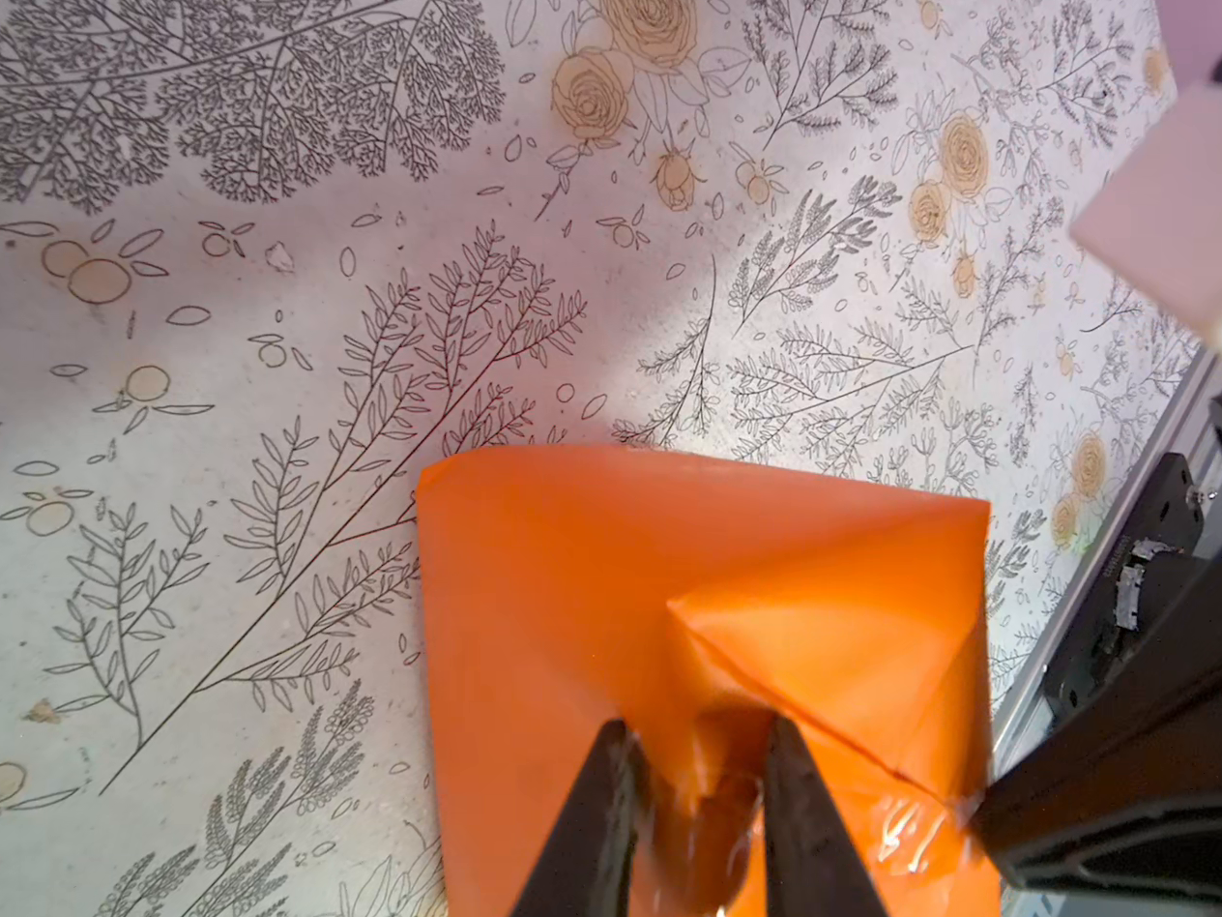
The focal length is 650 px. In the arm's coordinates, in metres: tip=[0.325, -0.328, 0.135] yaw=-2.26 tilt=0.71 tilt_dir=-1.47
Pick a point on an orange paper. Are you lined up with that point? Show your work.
Orange paper: at (680, 592)
Going straight down, the gripper lands at: (695, 757)
Offset right in the picture ≈ -0.002 m
Offset up in the picture ≈ 0.023 m
Picture right, in the arm's axes = (cos(yaw), sin(yaw)) = (cos(-2.26), sin(-2.26)) = (-0.636, -0.772)
Picture up, in the arm's axes = (-sin(yaw), cos(yaw)) = (0.772, -0.636)
Move = offset right · picture right + offset up · picture up = -0.002 · (-0.636, -0.772) + 0.023 · (0.772, -0.636) = (0.019, -0.013) m
Goal = tip + move = (0.325, -0.328) + (0.019, -0.013) = (0.344, -0.341) m
Length of the move = √(0.019² + (-0.013)²) = 0.023 m
Lined up (within 0.02 m)? 0.023 ≥ 0.02, so no
